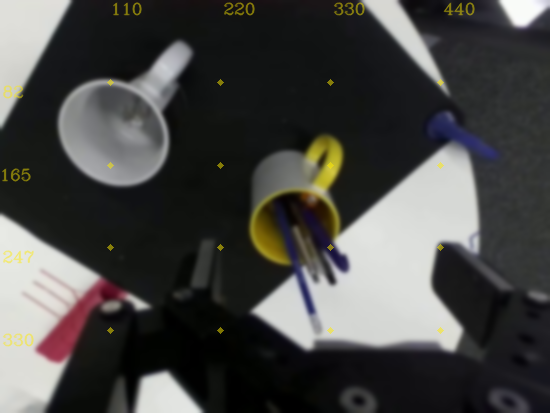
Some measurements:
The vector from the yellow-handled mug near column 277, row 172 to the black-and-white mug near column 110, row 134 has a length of 16 cm.
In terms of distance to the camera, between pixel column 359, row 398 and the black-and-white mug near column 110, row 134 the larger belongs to the black-and-white mug near column 110, row 134.
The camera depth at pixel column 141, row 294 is 54 cm.
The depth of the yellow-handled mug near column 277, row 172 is 40 cm.
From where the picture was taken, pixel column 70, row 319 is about 55 cm away.
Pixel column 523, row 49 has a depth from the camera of 56 cm.
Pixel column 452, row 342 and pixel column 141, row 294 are 43 cm apart.
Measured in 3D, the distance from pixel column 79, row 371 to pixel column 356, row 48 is 38 cm.
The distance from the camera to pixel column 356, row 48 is 39 cm.
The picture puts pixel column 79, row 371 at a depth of 8 cm.
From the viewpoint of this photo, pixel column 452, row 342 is 59 cm away.
